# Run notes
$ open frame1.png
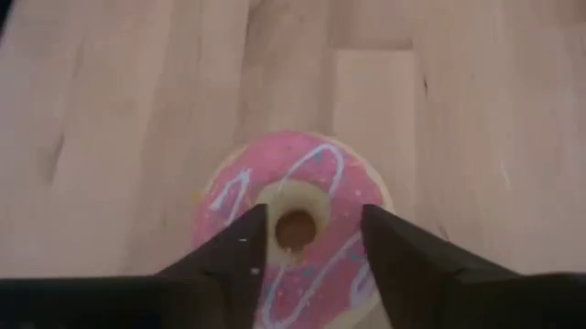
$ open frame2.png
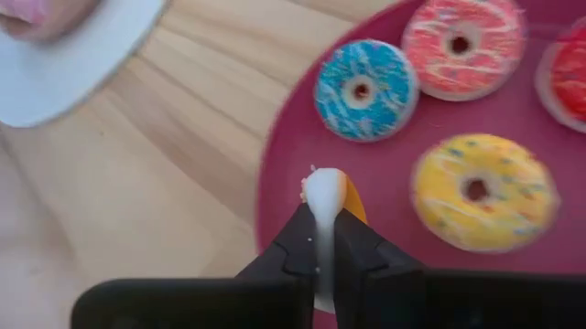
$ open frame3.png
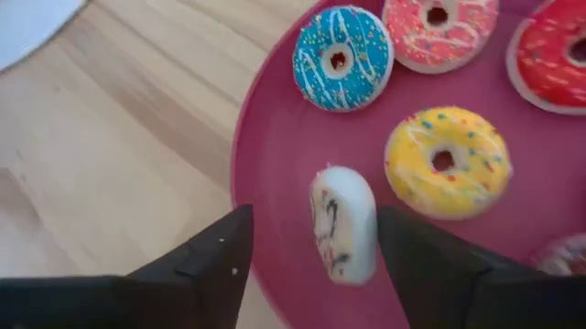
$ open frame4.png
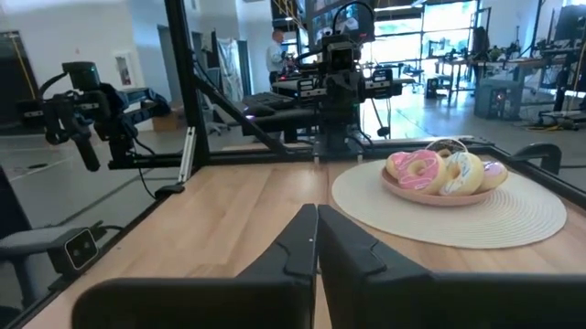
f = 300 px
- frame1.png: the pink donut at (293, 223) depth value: 4.7 inches
